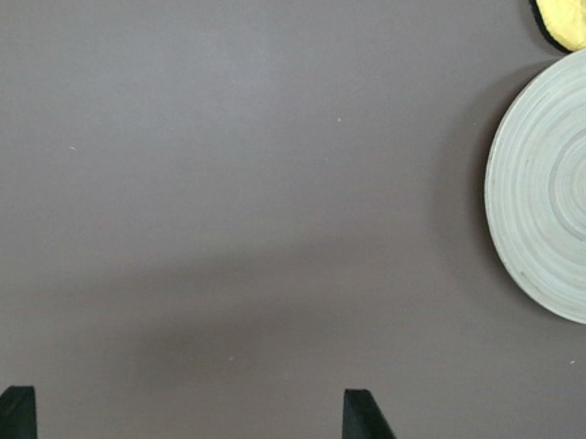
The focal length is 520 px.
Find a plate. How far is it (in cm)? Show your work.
Position in the image: (559, 184)
Opposite edges: (567, 57), (567, 317)
Apparent size = 317 − 57 = 260 px
Actual size ≈ 28.0 cm
Distance from the camera = focal length × actual size ÷ apparent size = 520 × 28.0 ÷ 260 = 56.0 cm
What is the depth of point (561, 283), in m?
0.564
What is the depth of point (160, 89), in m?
0.537
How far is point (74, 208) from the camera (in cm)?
54.6
